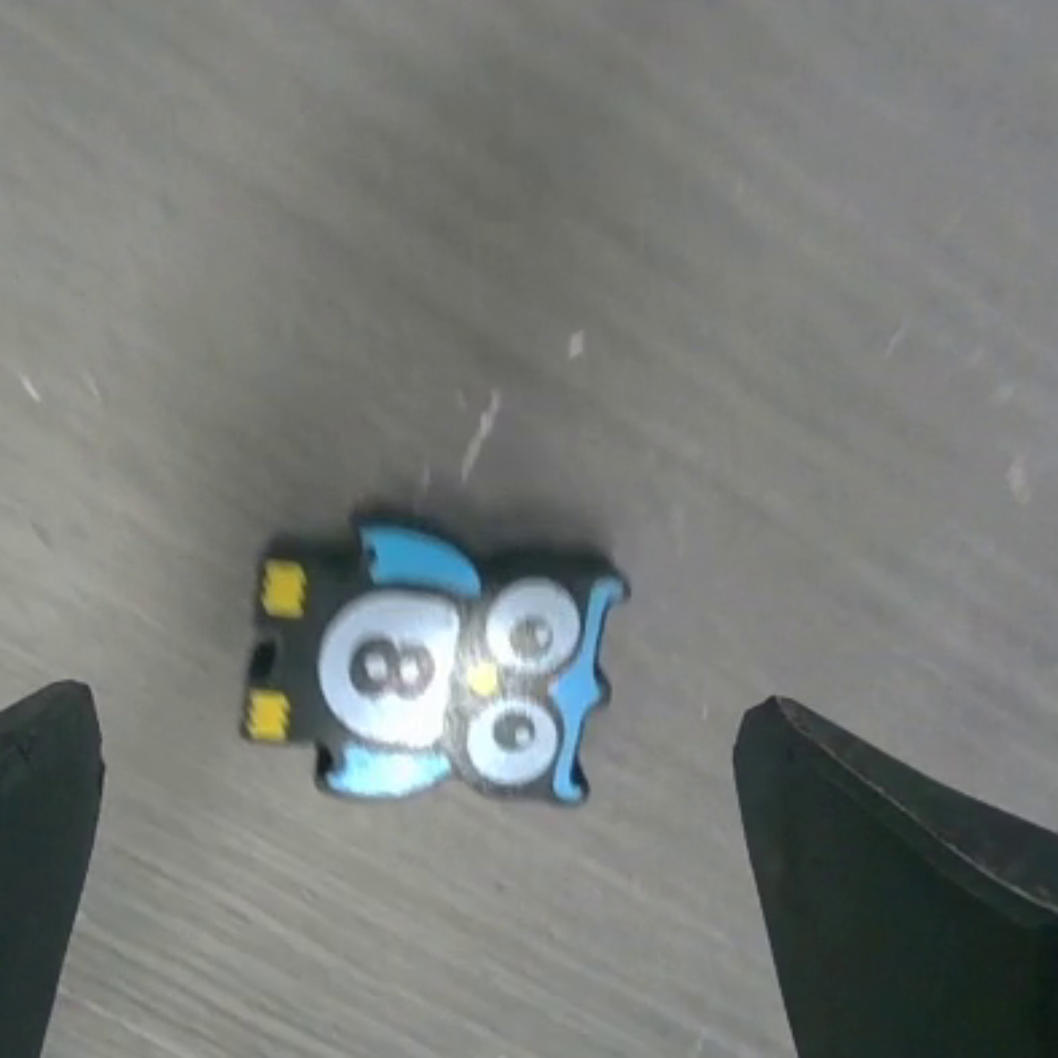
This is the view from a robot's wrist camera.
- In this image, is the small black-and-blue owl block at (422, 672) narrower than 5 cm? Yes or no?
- no
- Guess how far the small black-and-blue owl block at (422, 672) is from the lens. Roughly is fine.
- roughly 22 cm
